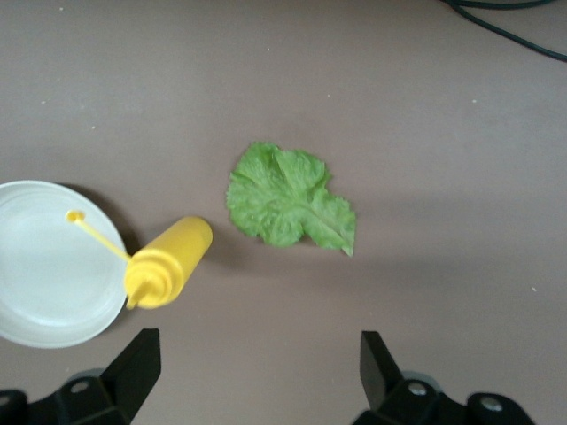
Query: how far away is the spot at (359, 180) from the camera in this shot
(Unit: cm)
Result: 40.2
Query: Can you tell how far the spot at (310, 387) is from the camera, in cm?
Result: 45.0
Query: Depth of the spot at (84, 406) from the viewer, in cm?
Result: 9.7
Query: How far into the scene is the spot at (392, 20), counting from the camera, in cm?
Result: 36.9
Query: Estimate the camera's range to the spot at (2, 138). (Unit: cm)
Result: 38.3
Query: How far away does the spot at (275, 46) sit from the point where this was shot, in cm?
Result: 37.2
Query: I want to know how far the spot at (132, 46) is from the camera. (Unit: cm)
Result: 36.9
